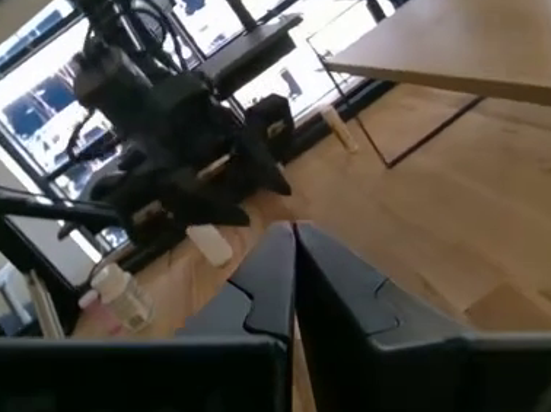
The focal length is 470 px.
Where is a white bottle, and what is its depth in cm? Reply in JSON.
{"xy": [124, 299], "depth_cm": 57.8}
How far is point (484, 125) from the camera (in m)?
0.502
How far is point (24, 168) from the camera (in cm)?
320.8
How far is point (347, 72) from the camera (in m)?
0.459
